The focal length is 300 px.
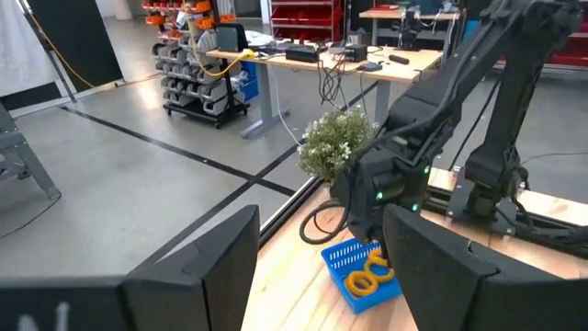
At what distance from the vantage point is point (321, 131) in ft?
2.057

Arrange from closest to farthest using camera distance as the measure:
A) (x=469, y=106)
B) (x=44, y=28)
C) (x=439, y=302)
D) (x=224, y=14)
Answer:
(x=439, y=302)
(x=224, y=14)
(x=469, y=106)
(x=44, y=28)

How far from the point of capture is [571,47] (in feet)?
11.177

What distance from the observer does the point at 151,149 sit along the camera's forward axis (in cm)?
281.6

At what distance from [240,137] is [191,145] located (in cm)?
46.5

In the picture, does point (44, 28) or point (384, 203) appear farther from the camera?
point (44, 28)

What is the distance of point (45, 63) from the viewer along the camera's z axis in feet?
11.941

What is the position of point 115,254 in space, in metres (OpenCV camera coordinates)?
(-1.074, 0.511, 1.750)

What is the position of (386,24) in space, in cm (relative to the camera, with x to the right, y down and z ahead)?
(129.8, -207.2, 426.6)

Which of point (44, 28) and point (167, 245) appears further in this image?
point (44, 28)

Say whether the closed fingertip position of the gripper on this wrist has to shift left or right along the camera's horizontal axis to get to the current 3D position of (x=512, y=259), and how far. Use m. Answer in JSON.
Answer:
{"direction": "right", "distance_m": 0.038}

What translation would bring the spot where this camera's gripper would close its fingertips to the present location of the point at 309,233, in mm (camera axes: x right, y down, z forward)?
(18, 122, 539)

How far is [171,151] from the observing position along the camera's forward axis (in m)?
2.761

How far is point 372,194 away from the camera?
0.357 m

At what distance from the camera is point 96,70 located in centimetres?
406.9

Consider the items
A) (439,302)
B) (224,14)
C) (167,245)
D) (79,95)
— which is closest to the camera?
(439,302)

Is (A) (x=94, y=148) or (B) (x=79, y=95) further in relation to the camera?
(B) (x=79, y=95)

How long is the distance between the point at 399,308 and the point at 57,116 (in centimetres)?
455.0

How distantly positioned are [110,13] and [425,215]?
7.134m

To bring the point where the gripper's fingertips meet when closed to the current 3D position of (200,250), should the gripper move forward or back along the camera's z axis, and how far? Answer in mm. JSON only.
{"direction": "back", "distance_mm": 40}

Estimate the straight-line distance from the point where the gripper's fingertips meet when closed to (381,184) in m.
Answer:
0.260

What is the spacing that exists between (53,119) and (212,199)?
2874 millimetres

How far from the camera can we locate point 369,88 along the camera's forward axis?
3.421 metres

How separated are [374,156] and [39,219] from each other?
8.408 feet

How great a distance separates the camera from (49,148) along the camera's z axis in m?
2.951

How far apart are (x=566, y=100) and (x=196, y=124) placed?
13.231 feet

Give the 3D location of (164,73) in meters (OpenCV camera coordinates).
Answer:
(-1.368, -0.988, 3.078)
